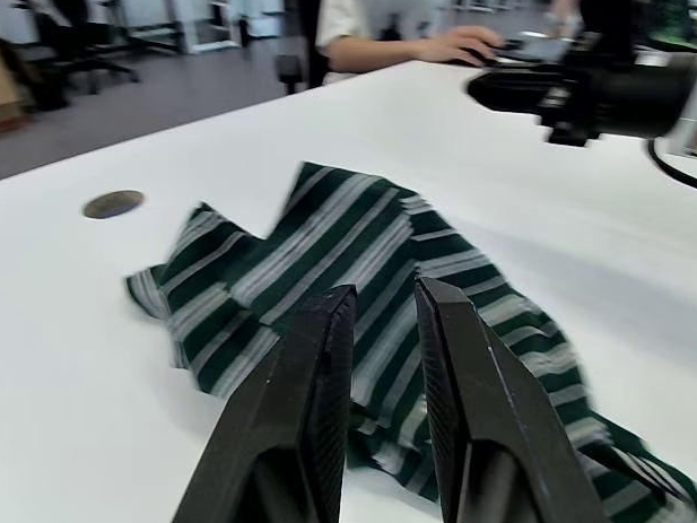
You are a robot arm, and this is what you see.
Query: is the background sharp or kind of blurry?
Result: the background looks a bit blurry.
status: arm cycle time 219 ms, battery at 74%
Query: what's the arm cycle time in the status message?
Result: the arm cycle time is 219 ms.
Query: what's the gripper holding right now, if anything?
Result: nothing that i can clearly see
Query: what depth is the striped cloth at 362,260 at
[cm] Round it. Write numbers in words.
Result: Twenty-one centimetres
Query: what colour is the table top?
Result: the table top is white.
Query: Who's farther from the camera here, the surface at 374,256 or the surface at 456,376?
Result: The surface at 374,256
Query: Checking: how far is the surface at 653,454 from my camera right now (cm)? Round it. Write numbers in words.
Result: Eighteen centimetres
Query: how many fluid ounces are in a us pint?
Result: 16 fluid ounces
